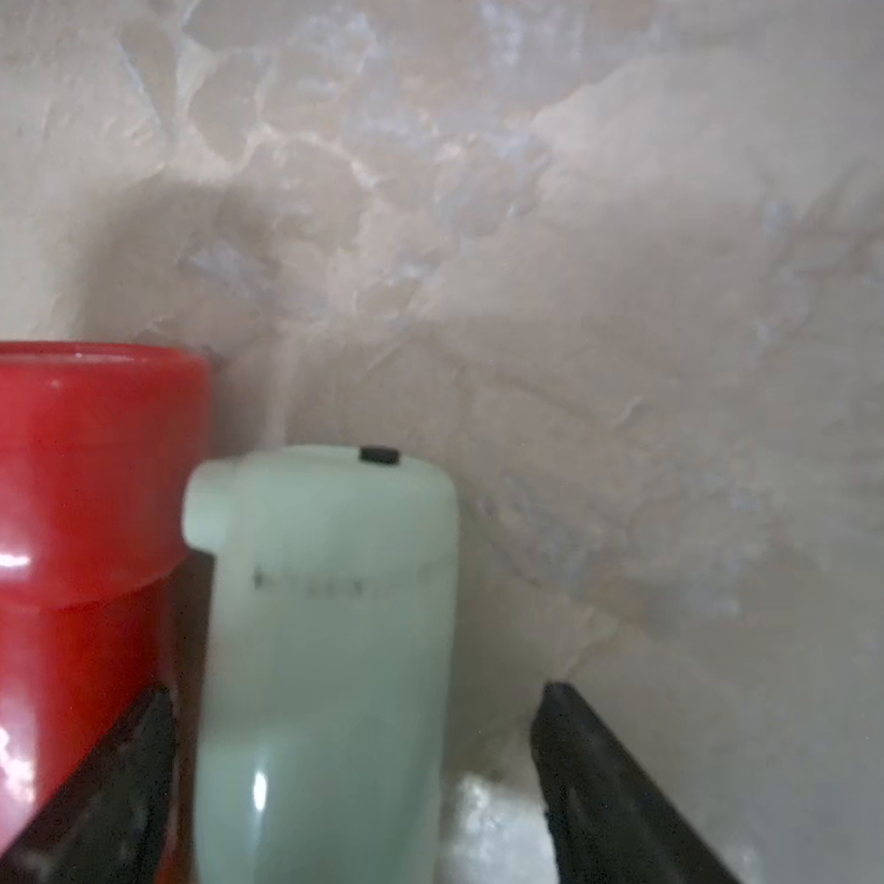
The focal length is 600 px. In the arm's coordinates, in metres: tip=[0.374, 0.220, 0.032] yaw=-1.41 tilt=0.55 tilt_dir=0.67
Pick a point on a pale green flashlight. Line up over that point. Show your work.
Pale green flashlight: pixel (329, 601)
Where the gripper would land: (362, 731)
Error right in the image ≈ 0.001 m
Error up in the image ≈ 0.025 m
Image right, in the arm's axes = (cos(yaw), sin(yaw)) = (cos(-1.41), sin(-1.41)) = (0.160, -0.987)
Image up, in the arm's axes = (-sin(yaw), cos(yaw)) = (0.987, 0.160)
Move = error right × image right + error up × image up = 0.001 × (0.160, -0.987) + 0.025 × (0.987, 0.160) = (0.025, 0.003) m
Target = tip + move = (0.374, 0.220) + (0.025, 0.003) = (0.399, 0.223) m
Distance to move = √(0.025² + 0.003²) = 0.025 m
Lined up before the move (within 0.02 m)? 0.025 ≥ 0.02, so no
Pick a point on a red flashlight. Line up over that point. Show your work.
Red flashlight: pixel (49, 487)
Where the gripper would land: (362, 731)
Error right in the image ≈ -0.037 m
Error up in the image ≈ 0.037 m
Image right, in the arm's axes = (cos(yaw), sin(yaw)) = (cos(-1.41), sin(-1.41)) = (0.160, -0.987)
Image up, in the arm's axes = (-sin(yaw), cos(yaw)) = (0.987, 0.160)
Move = error right × image right + error up × image up = -0.037 × (0.160, -0.987) + 0.037 × (0.987, 0.160) = (0.031, 0.042) m
Target = tip + move = (0.374, 0.220) + (0.031, 0.042) = (0.405, 0.262) m
Distance to move = √(0.031² + 0.042²) = 0.052 m
Lined up before the move (within 0.02 m)? 0.052 ≥ 0.02, so no
